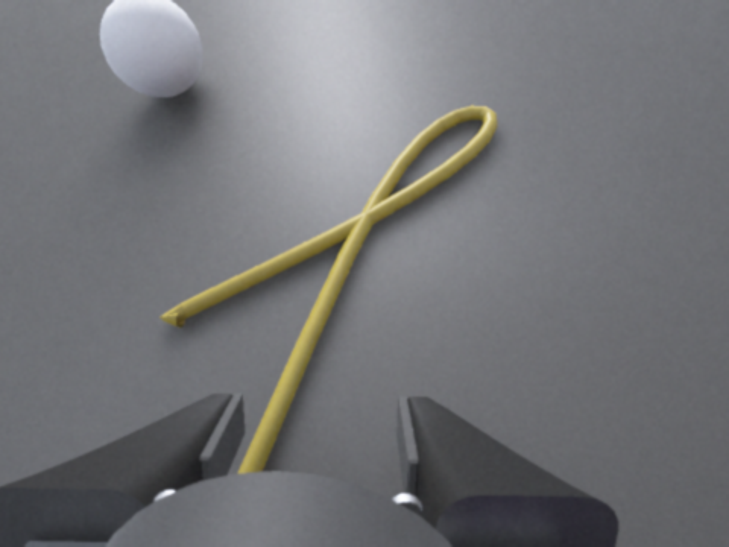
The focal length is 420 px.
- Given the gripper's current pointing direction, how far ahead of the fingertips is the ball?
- Only counting the approach direction, the ball is forward of the fingertip plane by 15.2 cm.
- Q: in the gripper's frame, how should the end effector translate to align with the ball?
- To line the gripper up with the ball, it should move 10.3 cm to the left and 12.6 cm up.
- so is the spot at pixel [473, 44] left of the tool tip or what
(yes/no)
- No.
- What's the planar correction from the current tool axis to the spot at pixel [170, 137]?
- Centering the claw on the spot at pixel [170, 137] means moving it 9.9 cm to the left and 7.9 cm up.
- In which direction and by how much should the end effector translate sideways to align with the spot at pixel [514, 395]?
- Measured left/right from the fingertips, the spot at pixel [514, 395] sits 5.8 cm to the right.
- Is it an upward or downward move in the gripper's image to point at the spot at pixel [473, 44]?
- In the wrist camera image, pointing straight at the spot at pixel [473, 44] requires the gripper to move up.
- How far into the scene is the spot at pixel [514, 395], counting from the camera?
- From the viewpoint of this photo, the spot at pixel [514, 395] is 13.0 cm away.
